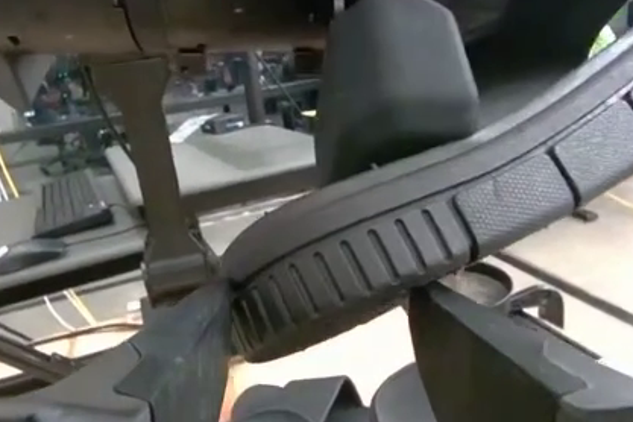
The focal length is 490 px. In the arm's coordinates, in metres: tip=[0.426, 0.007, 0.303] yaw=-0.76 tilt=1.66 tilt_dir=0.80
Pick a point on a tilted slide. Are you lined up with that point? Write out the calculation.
Tilted slide: at (393, 257)
Spot straight below the gripper: (327, 295)
Gap right in the image ≈ 0.013 m
Gap up in the image ≈ -0.011 m (measured parallel to the ground, though from here the point appears above the landing spot)
Image right, in the arm's axes = (cos(yaw), sin(yaw)) = (cos(-0.76), sin(-0.76)) = (0.725, -0.689)
Image up, in the arm's axes = (-sin(yaw), cos(yaw)) = (0.689, 0.725)
Move = gap right · image right + gap up · image up = 0.013 · (0.725, -0.689) + (-0.011) · (0.689, 0.725) = (0.002, -0.017) m
Goal = tip + move = (0.426, 0.007) + (0.002, -0.017) = (0.428, -0.010) m
Distance to move = √(0.002² + (-0.017)²) = 0.017 m
Lined up (within 0.02 m)? 0.017 < 0.02, so yes
